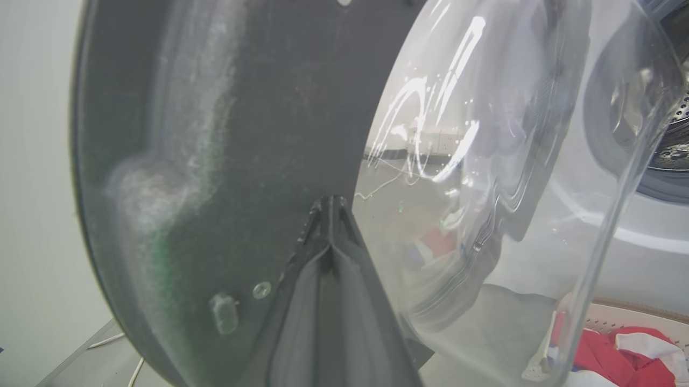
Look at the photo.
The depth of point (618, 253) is 0.42 m.
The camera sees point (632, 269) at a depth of 0.42 m.
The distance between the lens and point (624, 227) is 0.40 m.
